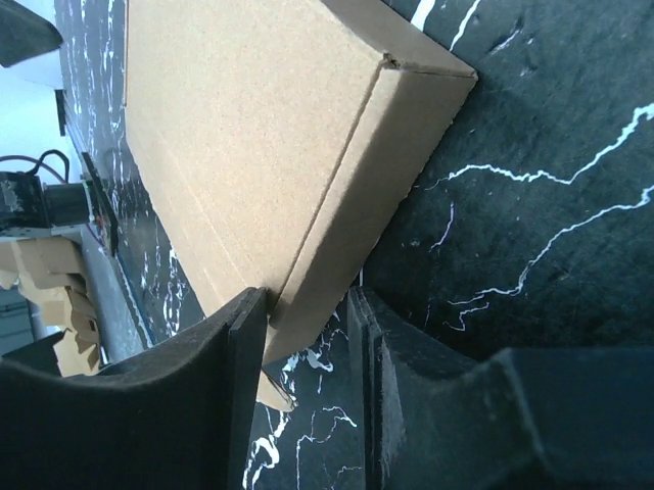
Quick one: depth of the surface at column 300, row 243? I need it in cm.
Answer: approximately 12.5 centimetres
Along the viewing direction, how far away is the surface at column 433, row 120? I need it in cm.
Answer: approximately 10.4 centimetres
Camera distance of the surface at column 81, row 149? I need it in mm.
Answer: approximately 677 millimetres
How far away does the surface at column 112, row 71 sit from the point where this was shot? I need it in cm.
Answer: approximately 40.4 centimetres
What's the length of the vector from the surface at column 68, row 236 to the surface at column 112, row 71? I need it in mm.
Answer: approximately 678 millimetres
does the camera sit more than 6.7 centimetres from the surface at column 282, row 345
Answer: yes
